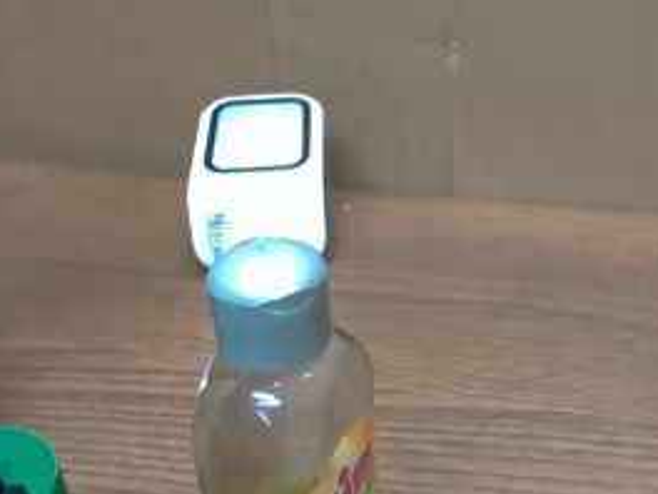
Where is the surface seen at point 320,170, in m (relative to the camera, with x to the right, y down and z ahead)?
(-0.004, -0.052, 0.553)

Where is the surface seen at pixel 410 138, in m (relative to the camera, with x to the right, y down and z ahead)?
(0.067, -0.088, 0.648)

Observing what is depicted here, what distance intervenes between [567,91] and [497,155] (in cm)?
7.6

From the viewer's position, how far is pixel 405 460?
0.381 m

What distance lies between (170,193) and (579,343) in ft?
1.284

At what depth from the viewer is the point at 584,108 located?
1.903 ft

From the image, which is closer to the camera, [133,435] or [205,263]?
[133,435]

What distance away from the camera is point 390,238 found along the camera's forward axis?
0.593 metres

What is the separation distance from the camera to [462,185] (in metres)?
0.649

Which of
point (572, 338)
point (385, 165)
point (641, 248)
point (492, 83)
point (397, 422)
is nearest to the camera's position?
point (397, 422)

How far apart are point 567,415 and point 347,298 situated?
0.174 metres

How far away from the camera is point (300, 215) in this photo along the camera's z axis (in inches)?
21.50

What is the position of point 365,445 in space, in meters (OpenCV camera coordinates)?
(0.011, 0.056, 0.231)

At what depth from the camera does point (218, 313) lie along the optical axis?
0.717 ft

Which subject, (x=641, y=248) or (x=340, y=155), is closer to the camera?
(x=641, y=248)

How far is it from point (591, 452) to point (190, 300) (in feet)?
0.908

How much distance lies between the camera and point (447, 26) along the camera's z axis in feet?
1.952

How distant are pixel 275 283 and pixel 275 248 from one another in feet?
0.046

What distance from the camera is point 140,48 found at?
716mm

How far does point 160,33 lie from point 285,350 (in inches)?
21.42

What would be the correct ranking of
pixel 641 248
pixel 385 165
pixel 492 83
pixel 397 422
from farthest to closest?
pixel 385 165 → pixel 492 83 → pixel 641 248 → pixel 397 422

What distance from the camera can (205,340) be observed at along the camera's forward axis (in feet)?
1.616

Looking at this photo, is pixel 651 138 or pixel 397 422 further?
pixel 651 138
